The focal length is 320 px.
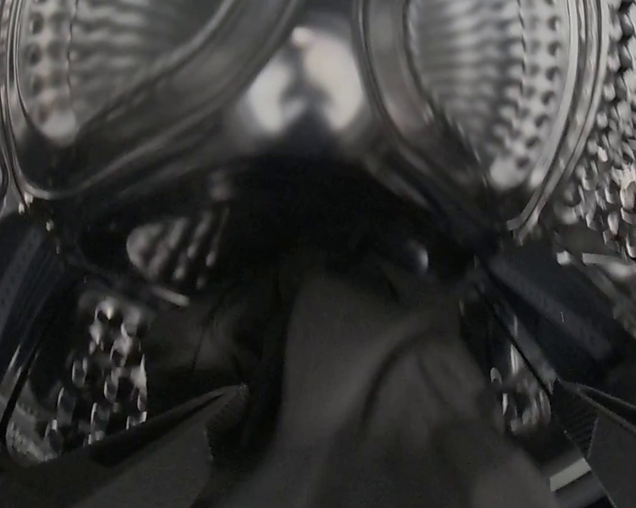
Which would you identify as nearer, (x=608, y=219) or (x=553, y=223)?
(x=608, y=219)

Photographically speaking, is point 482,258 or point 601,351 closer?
point 601,351

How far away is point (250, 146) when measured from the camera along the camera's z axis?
7.65 inches

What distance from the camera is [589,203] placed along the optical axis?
208 millimetres

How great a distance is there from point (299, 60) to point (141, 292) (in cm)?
23.5

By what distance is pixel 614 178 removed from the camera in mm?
180

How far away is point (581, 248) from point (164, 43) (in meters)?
0.342

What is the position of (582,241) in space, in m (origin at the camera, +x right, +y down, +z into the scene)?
(0.221, -0.007, 0.214)

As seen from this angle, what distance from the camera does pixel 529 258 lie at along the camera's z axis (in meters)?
0.238

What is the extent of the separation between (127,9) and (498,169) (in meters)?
0.304

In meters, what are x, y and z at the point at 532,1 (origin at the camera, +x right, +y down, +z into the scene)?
(0.174, -0.220, 0.185)

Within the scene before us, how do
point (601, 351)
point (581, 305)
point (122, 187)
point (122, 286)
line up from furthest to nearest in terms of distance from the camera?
point (122, 286) → point (122, 187) → point (581, 305) → point (601, 351)

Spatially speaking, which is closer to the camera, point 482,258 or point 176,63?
point 176,63

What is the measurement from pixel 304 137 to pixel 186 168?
8.1cm

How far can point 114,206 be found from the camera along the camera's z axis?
228mm

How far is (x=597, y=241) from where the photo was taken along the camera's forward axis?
0.198 m

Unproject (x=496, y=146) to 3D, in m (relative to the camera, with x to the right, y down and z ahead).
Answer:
(0.151, -0.093, 0.238)

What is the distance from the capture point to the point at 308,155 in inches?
7.86

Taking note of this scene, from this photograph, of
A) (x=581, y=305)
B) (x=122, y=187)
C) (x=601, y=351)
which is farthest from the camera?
(x=122, y=187)

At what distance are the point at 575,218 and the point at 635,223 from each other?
6.1 centimetres

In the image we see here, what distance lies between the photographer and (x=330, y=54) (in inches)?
6.40

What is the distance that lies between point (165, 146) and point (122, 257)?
0.400 feet

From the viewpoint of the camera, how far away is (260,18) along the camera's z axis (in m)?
0.153
